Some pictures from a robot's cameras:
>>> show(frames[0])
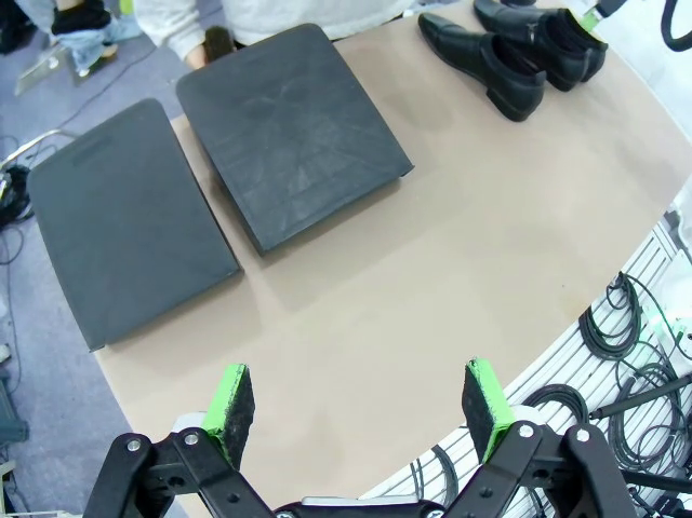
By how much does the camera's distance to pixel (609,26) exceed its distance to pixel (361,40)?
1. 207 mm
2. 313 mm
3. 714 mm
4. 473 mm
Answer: 2.
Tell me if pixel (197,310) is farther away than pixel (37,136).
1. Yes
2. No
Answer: 2.
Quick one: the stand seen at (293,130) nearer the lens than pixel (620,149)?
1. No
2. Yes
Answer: 2.
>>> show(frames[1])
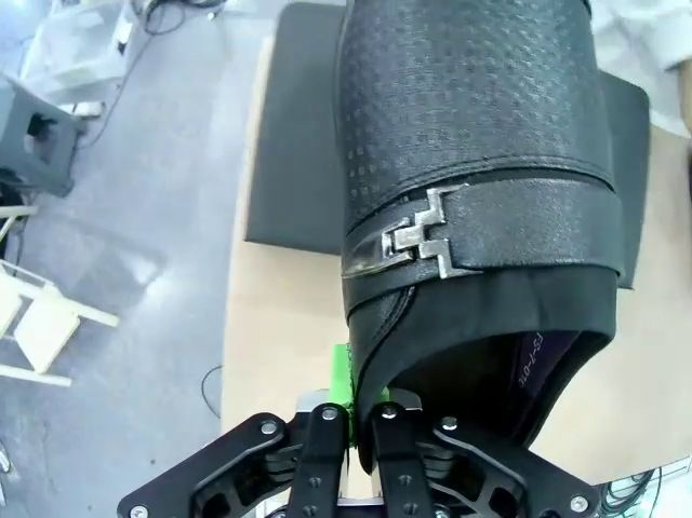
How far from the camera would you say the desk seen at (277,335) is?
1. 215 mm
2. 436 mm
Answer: 2.
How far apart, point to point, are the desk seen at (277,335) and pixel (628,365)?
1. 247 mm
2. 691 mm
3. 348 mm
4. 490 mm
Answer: 4.
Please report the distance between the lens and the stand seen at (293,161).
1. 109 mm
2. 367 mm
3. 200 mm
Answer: 2.
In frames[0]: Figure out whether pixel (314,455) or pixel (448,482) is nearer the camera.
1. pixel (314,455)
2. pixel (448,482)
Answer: 1.
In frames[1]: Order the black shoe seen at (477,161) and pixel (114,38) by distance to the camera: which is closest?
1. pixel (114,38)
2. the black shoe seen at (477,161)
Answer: 2.
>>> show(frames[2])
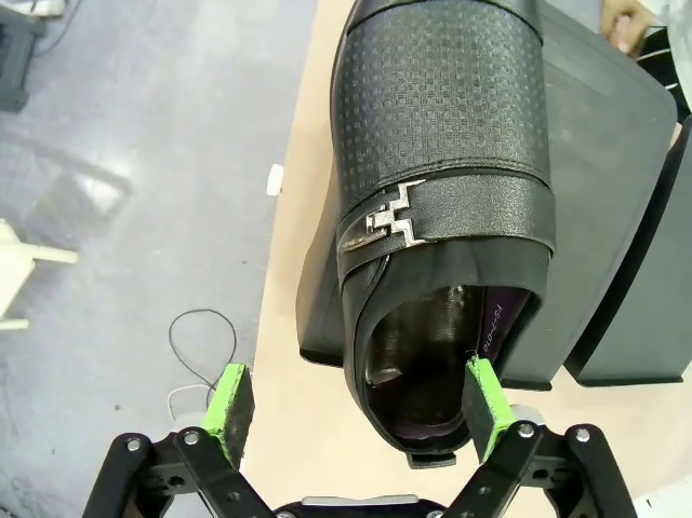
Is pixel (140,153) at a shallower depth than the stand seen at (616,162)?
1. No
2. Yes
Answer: 1.
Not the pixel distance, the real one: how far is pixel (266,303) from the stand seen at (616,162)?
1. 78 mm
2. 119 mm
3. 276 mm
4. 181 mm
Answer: 3.
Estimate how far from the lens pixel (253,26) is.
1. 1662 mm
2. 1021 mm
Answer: 2.
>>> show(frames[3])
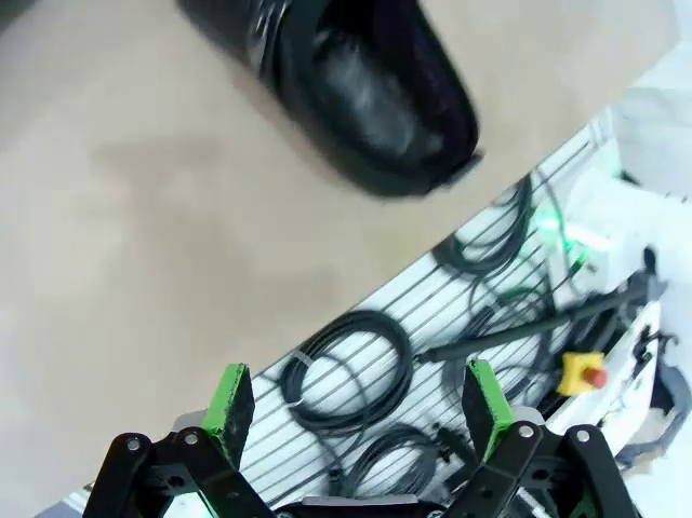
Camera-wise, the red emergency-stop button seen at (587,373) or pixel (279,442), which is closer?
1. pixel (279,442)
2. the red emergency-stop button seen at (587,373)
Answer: 1.
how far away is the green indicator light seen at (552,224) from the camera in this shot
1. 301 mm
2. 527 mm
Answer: 2.
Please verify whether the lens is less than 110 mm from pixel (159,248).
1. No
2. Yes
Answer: 1.
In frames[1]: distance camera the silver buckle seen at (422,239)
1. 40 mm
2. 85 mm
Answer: 2.
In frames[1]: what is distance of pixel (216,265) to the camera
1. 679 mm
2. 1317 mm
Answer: 2.
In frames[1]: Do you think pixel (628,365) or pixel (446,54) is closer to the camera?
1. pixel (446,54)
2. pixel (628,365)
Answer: 1.
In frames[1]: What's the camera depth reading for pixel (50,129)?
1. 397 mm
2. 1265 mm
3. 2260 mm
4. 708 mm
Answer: 2.
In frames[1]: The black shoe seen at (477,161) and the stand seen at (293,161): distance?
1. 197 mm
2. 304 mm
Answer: 2.
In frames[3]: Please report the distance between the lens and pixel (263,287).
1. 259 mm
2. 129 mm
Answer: 1.
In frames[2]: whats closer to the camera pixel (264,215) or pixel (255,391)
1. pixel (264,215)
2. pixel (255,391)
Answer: 2.
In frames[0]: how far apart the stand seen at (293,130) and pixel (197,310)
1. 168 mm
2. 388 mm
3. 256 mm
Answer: 3.
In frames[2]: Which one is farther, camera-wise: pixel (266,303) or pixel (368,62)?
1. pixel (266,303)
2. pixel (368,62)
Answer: 1.
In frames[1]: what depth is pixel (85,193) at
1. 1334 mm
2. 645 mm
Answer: 1.
